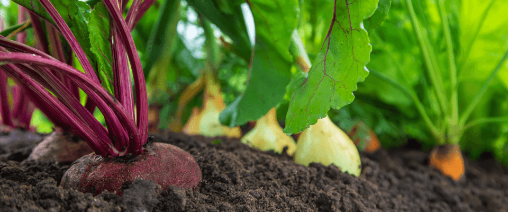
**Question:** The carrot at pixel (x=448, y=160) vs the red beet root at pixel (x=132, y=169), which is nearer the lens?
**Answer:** the red beet root

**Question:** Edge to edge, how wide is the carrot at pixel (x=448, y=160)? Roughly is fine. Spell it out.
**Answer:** three centimetres

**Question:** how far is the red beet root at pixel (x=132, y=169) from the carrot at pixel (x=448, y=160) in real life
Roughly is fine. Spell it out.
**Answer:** thirty centimetres

